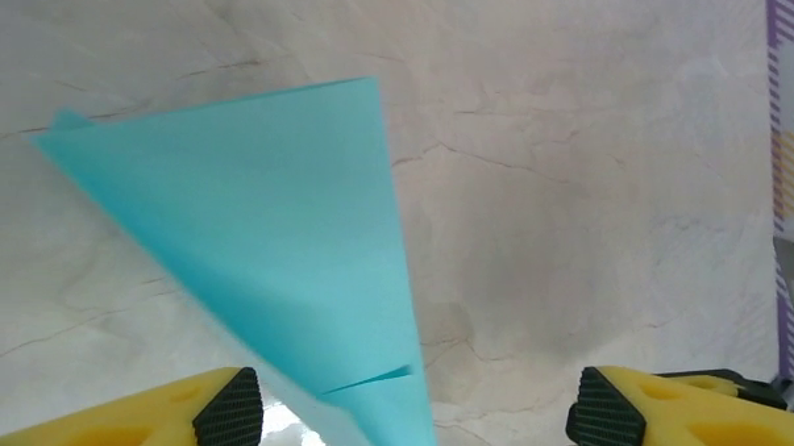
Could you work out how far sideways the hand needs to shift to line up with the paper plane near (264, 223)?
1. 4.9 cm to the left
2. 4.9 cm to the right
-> 1. 4.9 cm to the left
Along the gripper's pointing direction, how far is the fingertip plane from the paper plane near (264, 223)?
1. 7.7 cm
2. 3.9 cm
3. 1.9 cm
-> 1. 7.7 cm
